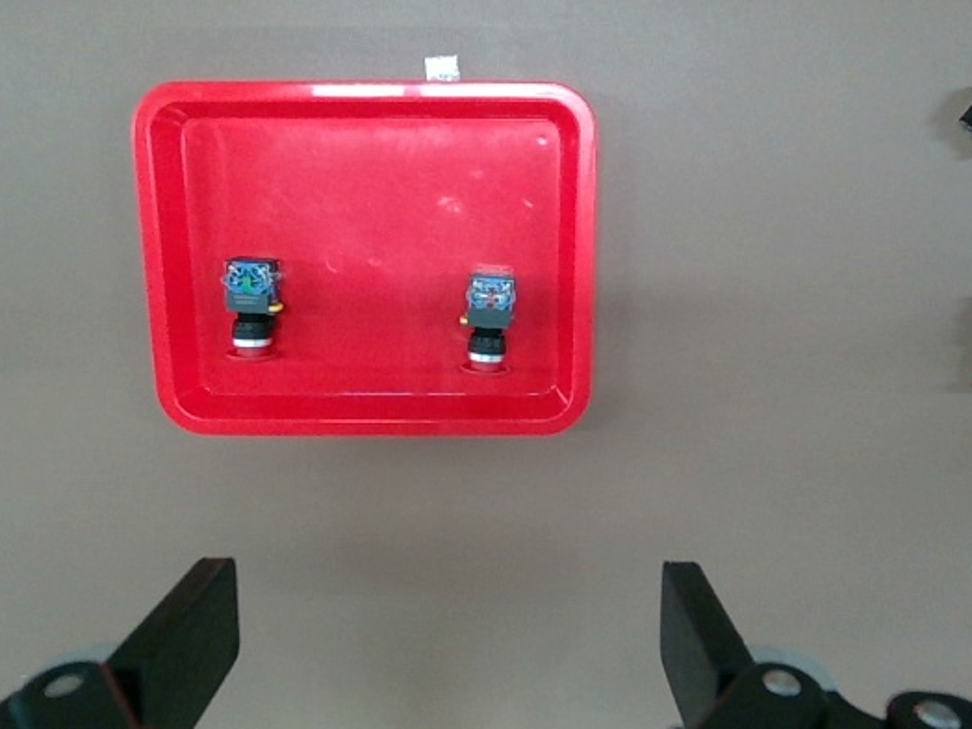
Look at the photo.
Query: need to line up on the red tray seen at (383, 190), how much each way
Report lengths in centimetres.
Result: left 7.7 centimetres and up 11.5 centimetres
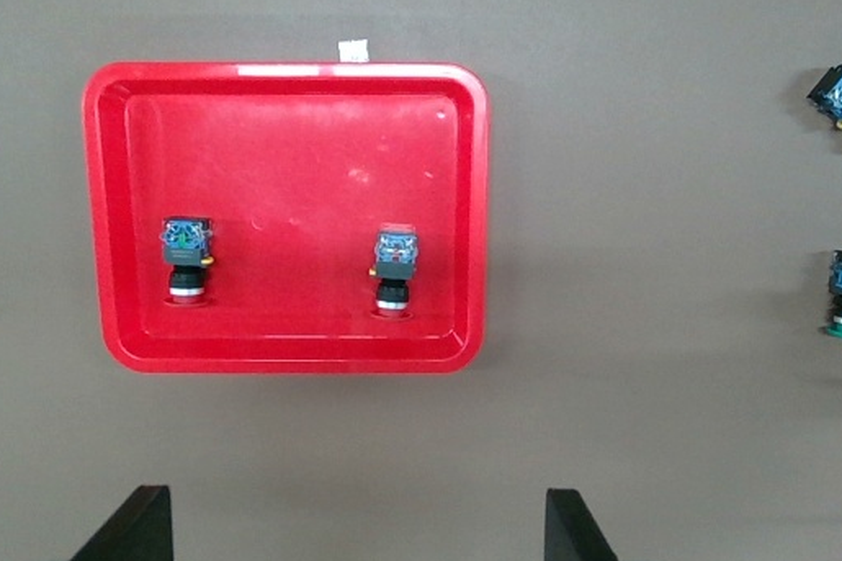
Query: need to line up on the red tray seen at (300, 157), how much each way
Report lengths in centimetres.
Result: left 7.7 centimetres and up 11.8 centimetres
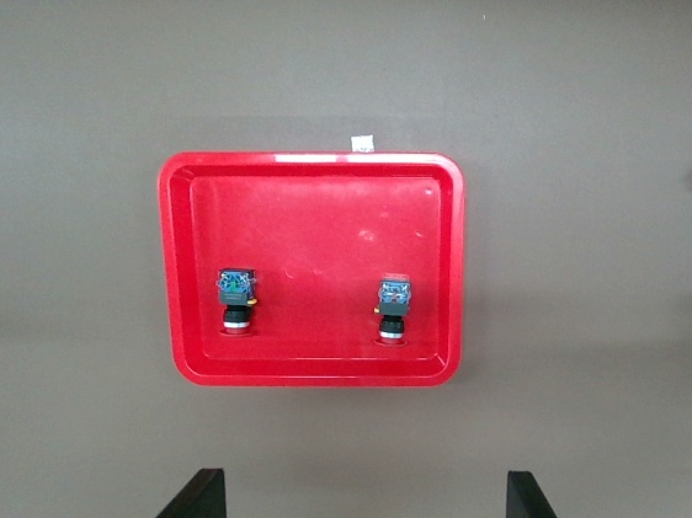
Query: need to line up on the red tray seen at (321, 224), how much each way
Report lengths in centimetres.
Result: left 7.7 centimetres and up 11.5 centimetres
